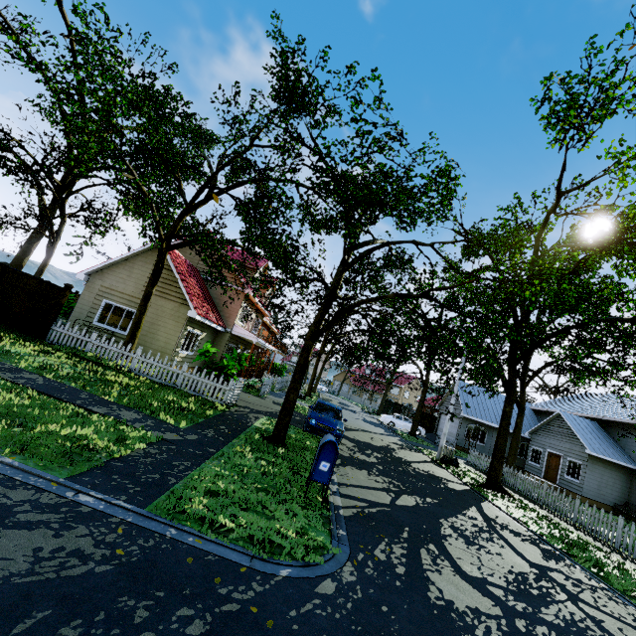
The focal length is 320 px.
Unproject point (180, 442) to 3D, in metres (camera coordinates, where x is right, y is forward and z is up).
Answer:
(-3.19, 7.36, -2.89)

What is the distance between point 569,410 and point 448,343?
27123 millimetres

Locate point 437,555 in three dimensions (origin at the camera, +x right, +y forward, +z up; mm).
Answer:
(2324, 6172, -4600)

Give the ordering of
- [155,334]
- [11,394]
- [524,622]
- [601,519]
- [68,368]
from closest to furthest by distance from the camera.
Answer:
1. [524,622]
2. [11,394]
3. [68,368]
4. [601,519]
5. [155,334]

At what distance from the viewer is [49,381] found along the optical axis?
27.5 feet

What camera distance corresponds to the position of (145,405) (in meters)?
8.66

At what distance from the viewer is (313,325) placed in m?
10.3

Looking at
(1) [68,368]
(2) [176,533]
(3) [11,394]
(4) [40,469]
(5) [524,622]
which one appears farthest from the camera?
(1) [68,368]

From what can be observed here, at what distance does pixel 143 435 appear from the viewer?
6.96m

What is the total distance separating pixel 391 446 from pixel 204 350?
40.3ft

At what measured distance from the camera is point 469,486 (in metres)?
14.6

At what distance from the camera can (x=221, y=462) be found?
6.74m

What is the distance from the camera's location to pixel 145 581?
3211 millimetres

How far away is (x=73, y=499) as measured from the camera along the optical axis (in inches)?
162

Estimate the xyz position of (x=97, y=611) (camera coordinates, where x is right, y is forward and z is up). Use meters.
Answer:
(-1.89, 2.73, -2.52)

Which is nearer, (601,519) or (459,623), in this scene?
(459,623)

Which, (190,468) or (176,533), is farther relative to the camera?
(190,468)

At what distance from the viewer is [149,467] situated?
223 inches

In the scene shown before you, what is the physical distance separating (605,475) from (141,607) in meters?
29.2

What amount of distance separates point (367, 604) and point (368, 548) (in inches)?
61.1

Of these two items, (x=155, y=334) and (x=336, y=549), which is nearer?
(x=336, y=549)

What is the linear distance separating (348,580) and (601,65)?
513 inches

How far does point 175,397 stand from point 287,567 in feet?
27.8
